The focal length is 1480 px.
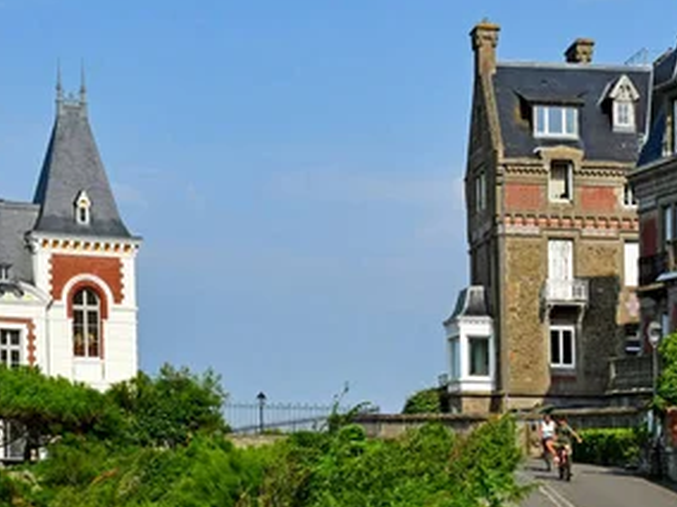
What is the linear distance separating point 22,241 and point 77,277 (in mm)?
2471

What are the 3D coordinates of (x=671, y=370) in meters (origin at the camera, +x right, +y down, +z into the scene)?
(8.34, 2.93, 36.91)

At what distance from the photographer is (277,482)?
20.4 meters

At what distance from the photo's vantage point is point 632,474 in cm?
3621

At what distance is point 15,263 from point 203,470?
24.7m

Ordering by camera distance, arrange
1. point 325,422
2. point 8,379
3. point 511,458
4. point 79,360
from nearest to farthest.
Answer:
point 511,458 < point 325,422 < point 8,379 < point 79,360

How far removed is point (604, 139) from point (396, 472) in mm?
42740

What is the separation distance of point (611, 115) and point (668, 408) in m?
24.1

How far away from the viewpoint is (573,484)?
33.1 meters

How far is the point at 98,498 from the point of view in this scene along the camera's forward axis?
3602cm

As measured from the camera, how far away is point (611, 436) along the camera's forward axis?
40490 mm

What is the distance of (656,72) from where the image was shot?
5351 cm

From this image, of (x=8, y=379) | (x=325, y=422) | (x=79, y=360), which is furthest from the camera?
(x=79, y=360)

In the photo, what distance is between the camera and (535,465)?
130 feet

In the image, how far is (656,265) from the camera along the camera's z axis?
45.4 meters

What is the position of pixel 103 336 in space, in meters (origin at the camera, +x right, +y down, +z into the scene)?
(-8.77, 3.12, 55.89)

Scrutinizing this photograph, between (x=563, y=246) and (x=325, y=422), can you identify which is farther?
(x=563, y=246)

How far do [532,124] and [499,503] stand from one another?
45111 mm

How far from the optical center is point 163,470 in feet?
117

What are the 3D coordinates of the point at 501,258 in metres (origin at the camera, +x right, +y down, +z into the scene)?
(6.14, 0.18, 55.59)

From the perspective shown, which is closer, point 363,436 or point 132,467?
point 363,436

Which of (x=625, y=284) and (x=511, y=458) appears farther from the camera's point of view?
(x=625, y=284)

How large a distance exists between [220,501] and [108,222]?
27237 millimetres
